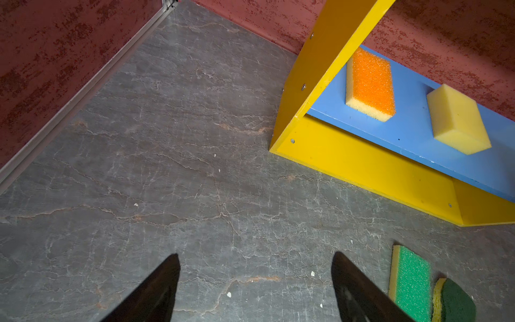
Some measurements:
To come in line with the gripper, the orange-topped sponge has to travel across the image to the left.
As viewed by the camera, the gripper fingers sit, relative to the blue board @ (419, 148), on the left.
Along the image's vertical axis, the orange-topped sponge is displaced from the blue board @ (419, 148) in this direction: up.
